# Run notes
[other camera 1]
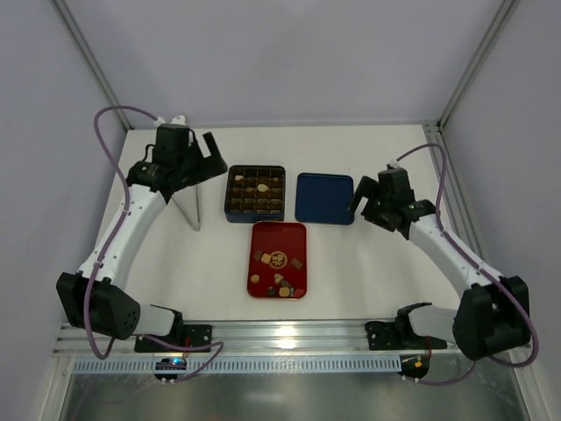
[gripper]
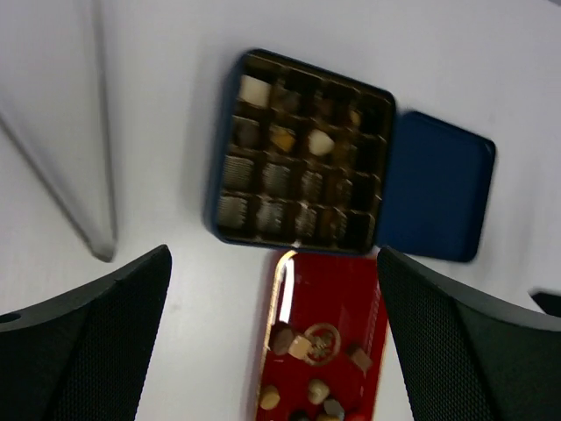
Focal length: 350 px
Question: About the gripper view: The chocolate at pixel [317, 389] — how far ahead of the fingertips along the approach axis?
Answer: Roughly 0.8 inches ahead of the tips.

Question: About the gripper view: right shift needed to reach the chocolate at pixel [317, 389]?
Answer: yep

